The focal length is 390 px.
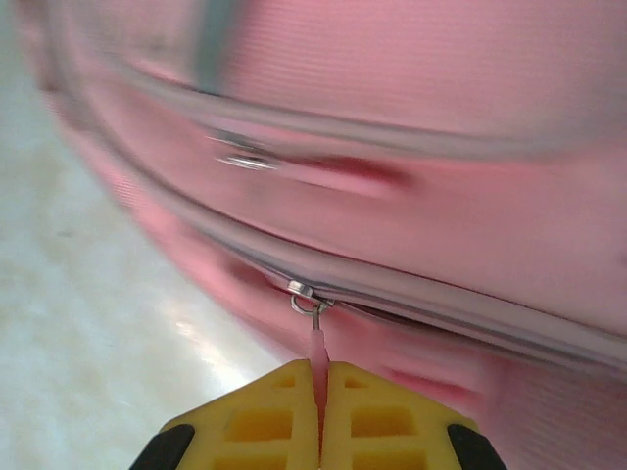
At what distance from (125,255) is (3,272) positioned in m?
0.073

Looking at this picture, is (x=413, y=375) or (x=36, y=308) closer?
(x=413, y=375)

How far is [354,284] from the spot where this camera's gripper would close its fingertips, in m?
0.060

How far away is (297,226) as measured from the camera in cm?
16.2

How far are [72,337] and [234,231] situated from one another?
0.339ft

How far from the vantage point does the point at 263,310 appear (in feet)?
0.544

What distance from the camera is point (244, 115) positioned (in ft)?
0.554

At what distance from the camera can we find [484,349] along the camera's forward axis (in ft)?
0.440

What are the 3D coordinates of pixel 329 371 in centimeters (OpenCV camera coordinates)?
(0.4, 2.9, 8.4)

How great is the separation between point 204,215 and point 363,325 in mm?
86

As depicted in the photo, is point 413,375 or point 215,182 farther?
point 215,182

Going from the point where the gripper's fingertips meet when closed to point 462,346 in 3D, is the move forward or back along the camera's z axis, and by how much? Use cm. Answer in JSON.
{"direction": "forward", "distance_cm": 4.3}

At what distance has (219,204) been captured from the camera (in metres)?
0.174

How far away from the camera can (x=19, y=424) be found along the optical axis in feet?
0.641

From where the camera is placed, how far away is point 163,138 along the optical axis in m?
0.182

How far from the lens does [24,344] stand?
19.6 centimetres

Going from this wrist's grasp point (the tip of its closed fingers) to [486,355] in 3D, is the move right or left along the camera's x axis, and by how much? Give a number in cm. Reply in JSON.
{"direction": "right", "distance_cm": 6.0}

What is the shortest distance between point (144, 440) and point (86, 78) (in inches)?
7.10

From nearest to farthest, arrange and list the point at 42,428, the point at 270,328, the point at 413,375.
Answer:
1. the point at 413,375
2. the point at 270,328
3. the point at 42,428

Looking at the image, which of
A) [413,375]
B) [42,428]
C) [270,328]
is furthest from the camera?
[42,428]

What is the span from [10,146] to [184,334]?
0.139 metres

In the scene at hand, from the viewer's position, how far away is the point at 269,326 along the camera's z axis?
0.166 metres

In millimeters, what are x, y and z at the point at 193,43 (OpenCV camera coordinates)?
(-56, -91, 178)

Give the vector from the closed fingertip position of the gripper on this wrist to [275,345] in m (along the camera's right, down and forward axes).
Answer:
(-0.017, 0.011, 0.075)

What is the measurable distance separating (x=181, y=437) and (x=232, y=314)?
0.377 ft

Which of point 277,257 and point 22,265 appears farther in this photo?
point 22,265

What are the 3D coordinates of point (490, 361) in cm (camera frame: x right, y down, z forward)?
(6.2, 4.3, 13.4)
